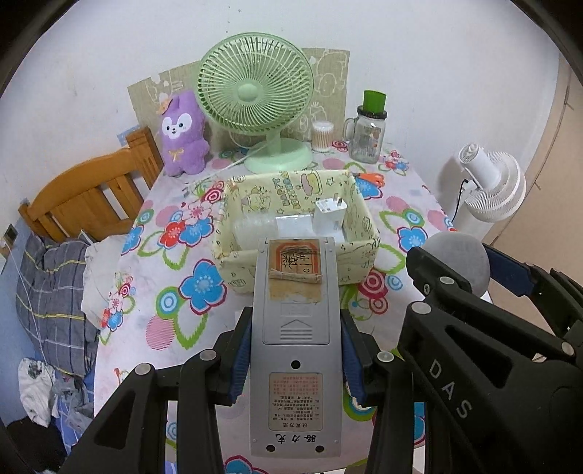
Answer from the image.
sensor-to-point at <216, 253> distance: 24.0 cm
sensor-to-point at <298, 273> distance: 11.4 cm
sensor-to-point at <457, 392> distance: 3.9 cm
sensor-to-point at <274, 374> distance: 9.0 cm
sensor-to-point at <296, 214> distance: 39.0 cm
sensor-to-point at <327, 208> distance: 33.1 cm
